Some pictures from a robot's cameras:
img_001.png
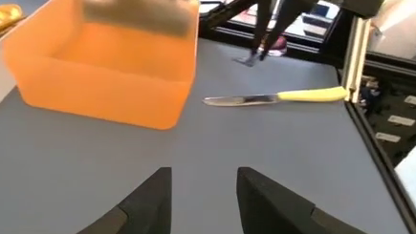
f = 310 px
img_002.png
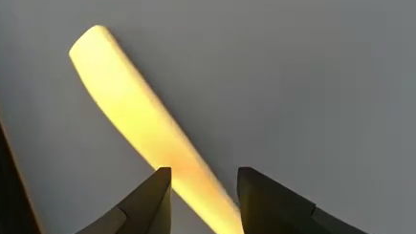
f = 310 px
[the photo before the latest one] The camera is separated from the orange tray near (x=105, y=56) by 421 mm.
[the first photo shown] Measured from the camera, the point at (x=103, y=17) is 482 mm away.
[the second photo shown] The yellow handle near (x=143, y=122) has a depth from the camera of 121 mm.
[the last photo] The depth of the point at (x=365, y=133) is 123 mm.
